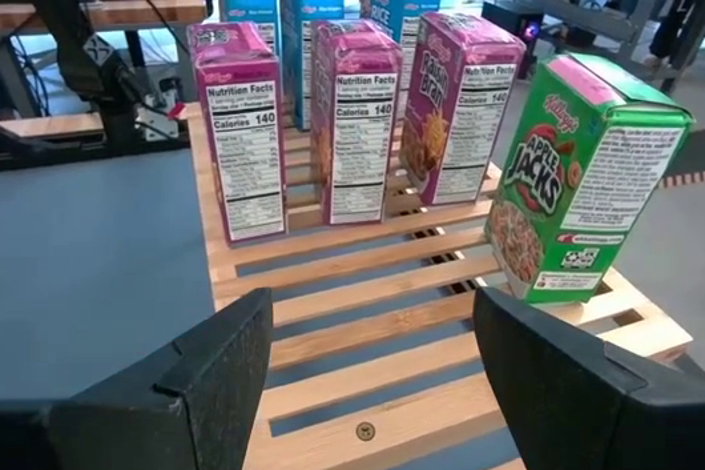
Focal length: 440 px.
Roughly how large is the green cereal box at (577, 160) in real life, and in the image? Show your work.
True size ≈ 12.5 cm
Edge pixels: (508, 278), (628, 74)
Size in the image = sqrt((628 - 508)^2 + (278 - 74)^2) = 237 px
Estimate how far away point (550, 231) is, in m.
0.226
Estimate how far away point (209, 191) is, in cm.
34.4
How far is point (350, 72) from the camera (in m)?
0.238
